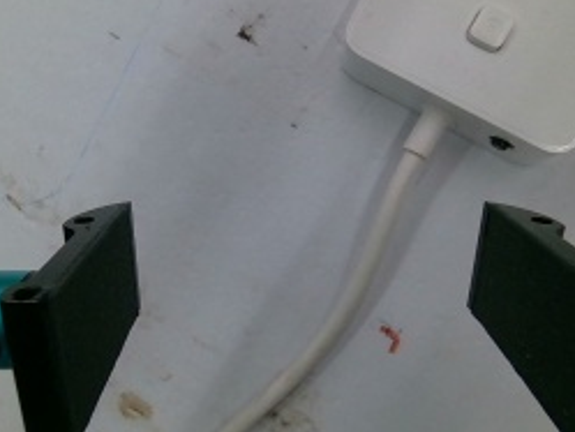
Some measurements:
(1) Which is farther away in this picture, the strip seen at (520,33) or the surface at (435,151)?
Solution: surface at (435,151)
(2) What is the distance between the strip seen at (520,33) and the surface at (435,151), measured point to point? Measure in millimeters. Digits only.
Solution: 50
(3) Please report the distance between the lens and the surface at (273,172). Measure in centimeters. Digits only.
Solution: 20.7
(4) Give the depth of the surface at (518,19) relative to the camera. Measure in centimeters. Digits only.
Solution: 16.9
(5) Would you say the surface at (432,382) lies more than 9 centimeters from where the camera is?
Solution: yes
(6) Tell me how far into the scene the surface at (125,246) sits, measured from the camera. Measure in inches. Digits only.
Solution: 4.5
